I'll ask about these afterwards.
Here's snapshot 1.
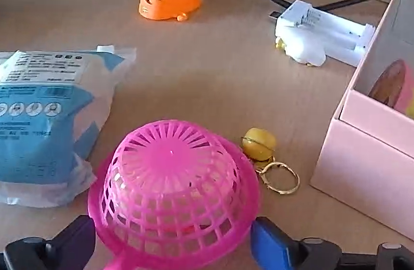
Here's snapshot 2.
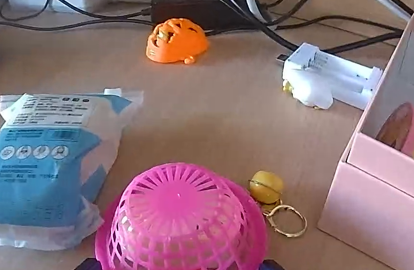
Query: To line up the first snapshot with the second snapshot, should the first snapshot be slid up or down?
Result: Down
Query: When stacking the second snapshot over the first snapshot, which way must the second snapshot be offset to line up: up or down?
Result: Up
